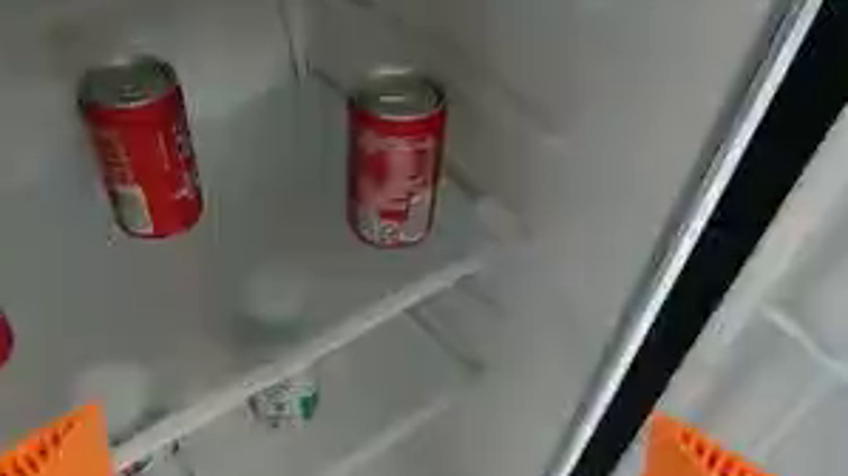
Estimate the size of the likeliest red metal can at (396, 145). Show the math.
Physical size ≈ 10.8 cm
Endpoints: (393, 248), (399, 69)
Apparent size = sqrt((399 - 393)^2 + (248 - 69)^2) = 179 px
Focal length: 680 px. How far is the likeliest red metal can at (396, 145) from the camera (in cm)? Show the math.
Depth = focal length * physical size / apparent size = 680 * 10.8 / 179 = 41.0 cm
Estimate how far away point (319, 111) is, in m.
0.55
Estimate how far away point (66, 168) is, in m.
0.49
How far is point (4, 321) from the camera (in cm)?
36.3
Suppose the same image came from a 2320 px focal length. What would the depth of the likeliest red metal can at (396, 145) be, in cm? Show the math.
Depth = focal length * physical size / apparent size = 2320 * 10.8 / 179 = 140.0 cm
